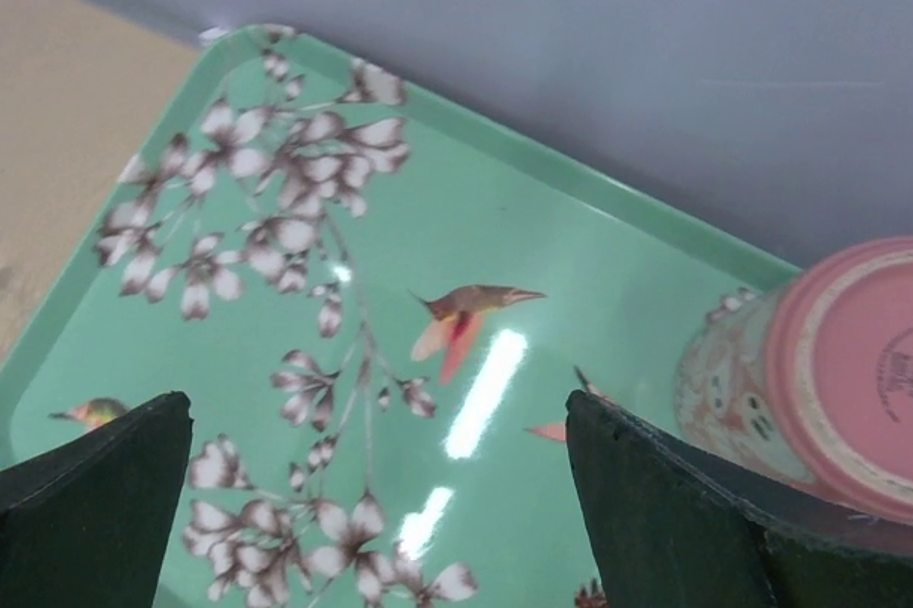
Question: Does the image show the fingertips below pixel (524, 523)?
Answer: no

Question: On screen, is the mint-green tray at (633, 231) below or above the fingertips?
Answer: above

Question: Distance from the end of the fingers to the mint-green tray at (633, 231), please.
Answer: 9.0 in

